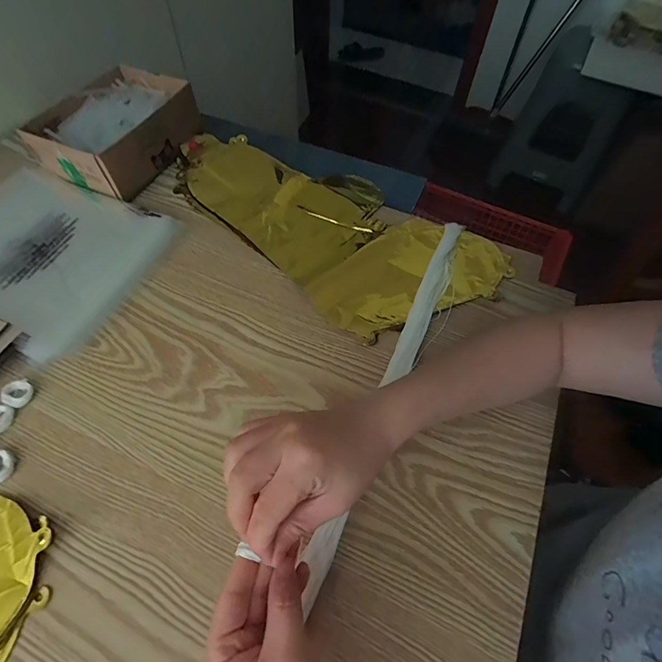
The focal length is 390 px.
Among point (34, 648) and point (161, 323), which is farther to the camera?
point (161, 323)

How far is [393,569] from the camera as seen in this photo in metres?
0.30

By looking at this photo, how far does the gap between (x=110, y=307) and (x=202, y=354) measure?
0.399ft

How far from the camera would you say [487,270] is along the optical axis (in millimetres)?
465

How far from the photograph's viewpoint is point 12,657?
10.64 inches

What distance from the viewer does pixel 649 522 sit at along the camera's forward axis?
0.24 m

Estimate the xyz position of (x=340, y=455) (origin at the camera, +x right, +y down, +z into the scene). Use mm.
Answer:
(6, 75, 238)

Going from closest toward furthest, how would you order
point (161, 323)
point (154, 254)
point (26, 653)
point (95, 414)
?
point (26, 653) → point (95, 414) → point (161, 323) → point (154, 254)

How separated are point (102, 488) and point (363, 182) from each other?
0.48 metres

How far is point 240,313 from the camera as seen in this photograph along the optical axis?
0.43 m

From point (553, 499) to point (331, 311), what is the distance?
1.085ft

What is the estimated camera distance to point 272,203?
50.7 cm

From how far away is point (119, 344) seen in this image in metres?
0.40

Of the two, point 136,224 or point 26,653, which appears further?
point 136,224

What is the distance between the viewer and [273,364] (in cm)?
39.4

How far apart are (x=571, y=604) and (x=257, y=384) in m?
0.30

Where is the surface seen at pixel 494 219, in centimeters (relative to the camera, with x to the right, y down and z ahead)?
(39.6, -27.0, 95.6)

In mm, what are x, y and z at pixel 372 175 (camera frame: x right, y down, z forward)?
(64, -237, 602)

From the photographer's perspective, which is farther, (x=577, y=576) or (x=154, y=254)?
(x=154, y=254)

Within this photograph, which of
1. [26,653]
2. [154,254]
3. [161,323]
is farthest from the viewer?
[154,254]

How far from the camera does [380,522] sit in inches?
12.66

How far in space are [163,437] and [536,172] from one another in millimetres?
2164

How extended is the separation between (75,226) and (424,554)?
1.698 ft
